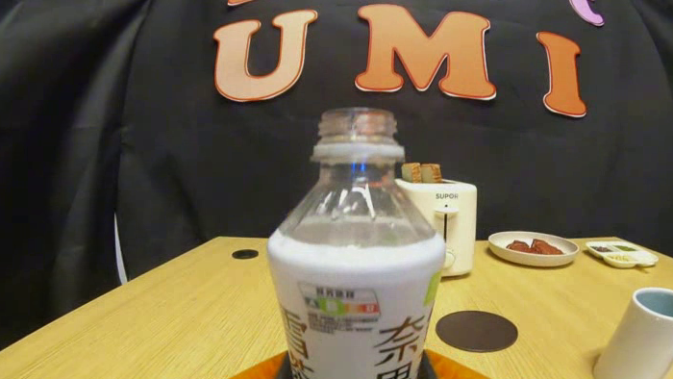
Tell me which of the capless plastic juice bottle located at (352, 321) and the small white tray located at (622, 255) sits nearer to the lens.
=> capless plastic juice bottle
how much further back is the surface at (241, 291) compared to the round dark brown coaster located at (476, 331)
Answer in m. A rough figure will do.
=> 0.12
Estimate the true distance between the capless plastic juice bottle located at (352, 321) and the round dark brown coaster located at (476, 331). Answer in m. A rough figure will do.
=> 0.25
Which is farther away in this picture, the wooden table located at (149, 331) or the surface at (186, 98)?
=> surface at (186, 98)
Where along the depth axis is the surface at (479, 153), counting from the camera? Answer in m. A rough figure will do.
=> 0.69
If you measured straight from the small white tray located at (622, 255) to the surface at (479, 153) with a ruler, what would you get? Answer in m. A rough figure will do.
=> 0.43
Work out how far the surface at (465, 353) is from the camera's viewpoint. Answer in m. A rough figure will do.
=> 0.23
